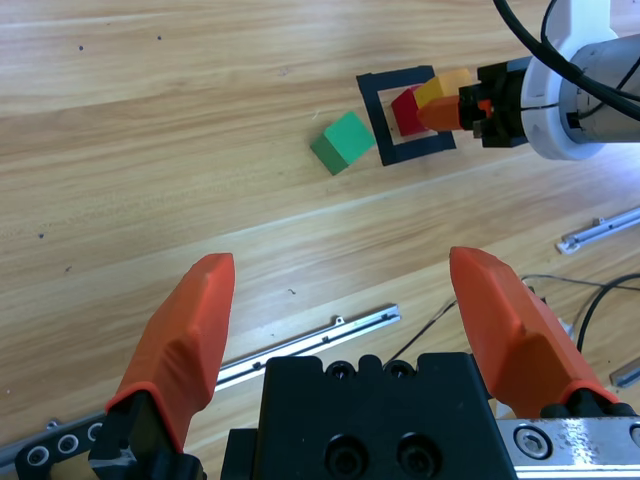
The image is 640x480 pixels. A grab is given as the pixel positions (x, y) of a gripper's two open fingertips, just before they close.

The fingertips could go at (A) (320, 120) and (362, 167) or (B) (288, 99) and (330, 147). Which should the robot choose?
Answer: A

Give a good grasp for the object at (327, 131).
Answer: [[306, 124], [367, 170]]

